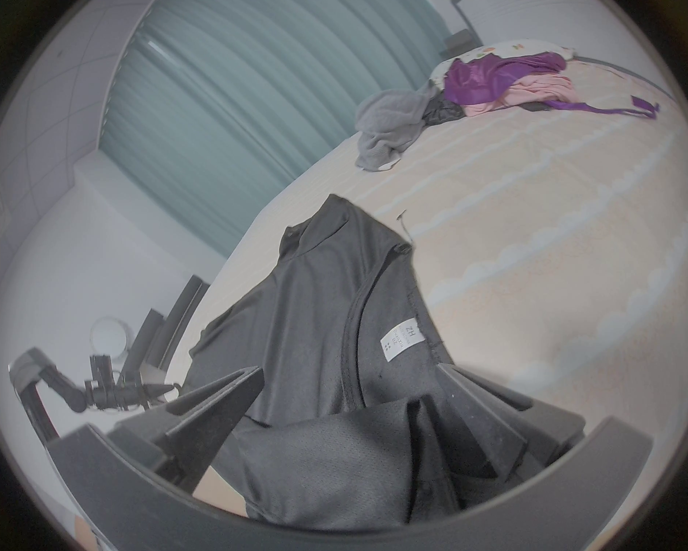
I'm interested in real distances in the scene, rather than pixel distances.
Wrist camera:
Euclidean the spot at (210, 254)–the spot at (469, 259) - 286.8 cm
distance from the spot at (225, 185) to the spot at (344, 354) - 214.4 cm
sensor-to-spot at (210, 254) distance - 224.2 cm
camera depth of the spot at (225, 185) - 161.6 cm
